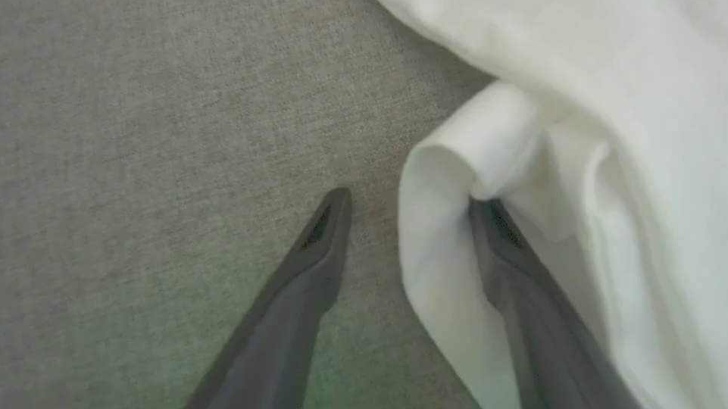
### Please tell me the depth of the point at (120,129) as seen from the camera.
Somewhere near 110 mm.

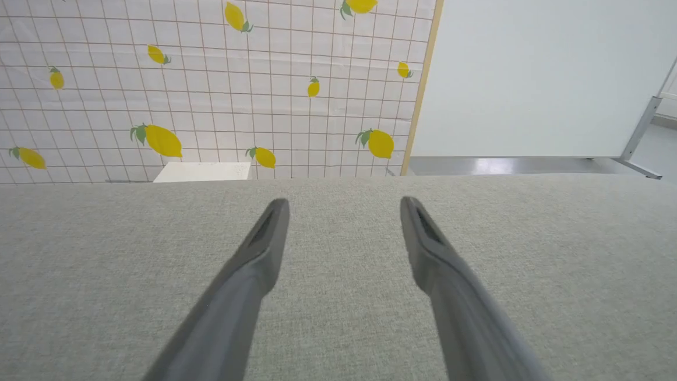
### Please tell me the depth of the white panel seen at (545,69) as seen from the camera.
Somewhere near 1001 mm.

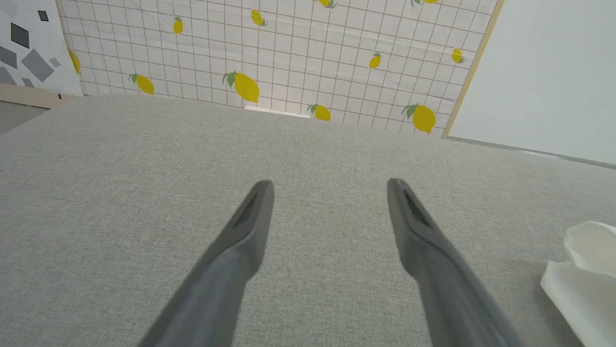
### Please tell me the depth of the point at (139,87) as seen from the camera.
Somewhere near 986 mm.

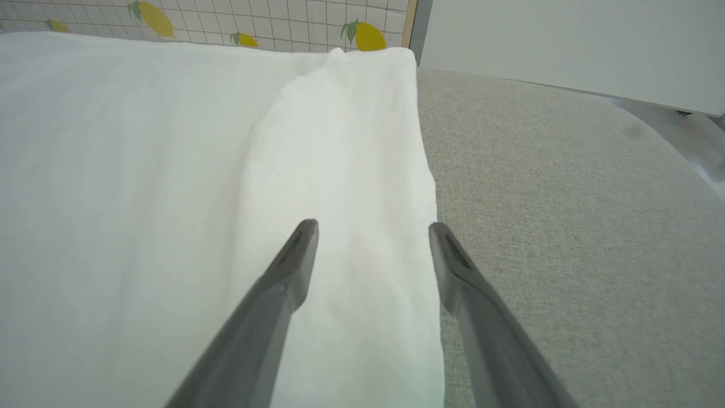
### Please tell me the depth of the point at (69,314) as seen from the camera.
Somewhere near 106 mm.

